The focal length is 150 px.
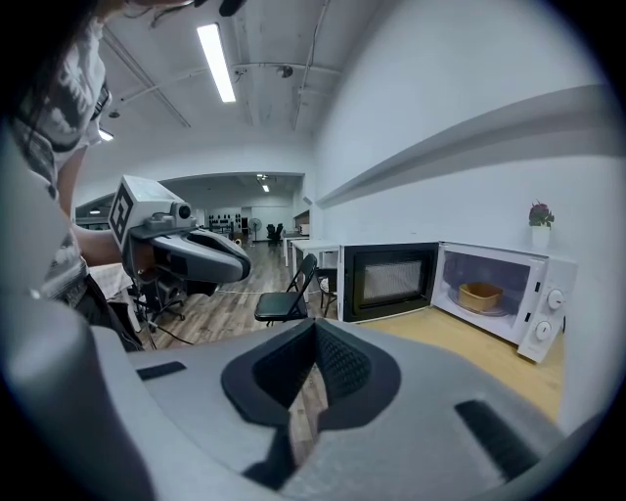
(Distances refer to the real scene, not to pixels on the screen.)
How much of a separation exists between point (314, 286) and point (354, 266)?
191.9 centimetres

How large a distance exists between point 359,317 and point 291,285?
1049mm

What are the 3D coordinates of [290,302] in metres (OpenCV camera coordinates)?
(-0.201, 0.461, 1.152)

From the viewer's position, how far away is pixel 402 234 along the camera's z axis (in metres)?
0.996

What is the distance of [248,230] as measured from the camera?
14.812ft

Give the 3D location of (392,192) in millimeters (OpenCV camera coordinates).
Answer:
(628, -436, 1070)

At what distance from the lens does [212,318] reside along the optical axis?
4.505 feet

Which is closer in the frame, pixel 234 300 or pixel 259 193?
pixel 234 300

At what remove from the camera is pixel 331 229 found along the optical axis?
256.5 centimetres

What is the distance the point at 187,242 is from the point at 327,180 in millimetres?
2321

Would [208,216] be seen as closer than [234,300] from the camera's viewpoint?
No

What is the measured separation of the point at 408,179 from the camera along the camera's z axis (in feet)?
2.931

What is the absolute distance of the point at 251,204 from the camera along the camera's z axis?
14.418 ft

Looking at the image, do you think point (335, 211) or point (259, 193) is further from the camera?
point (259, 193)

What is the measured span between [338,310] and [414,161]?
3.448 feet

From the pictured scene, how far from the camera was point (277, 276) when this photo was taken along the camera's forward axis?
2865 millimetres

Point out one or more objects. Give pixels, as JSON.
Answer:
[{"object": "container", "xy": [480, 295]}]

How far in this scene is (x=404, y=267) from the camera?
42.9cm
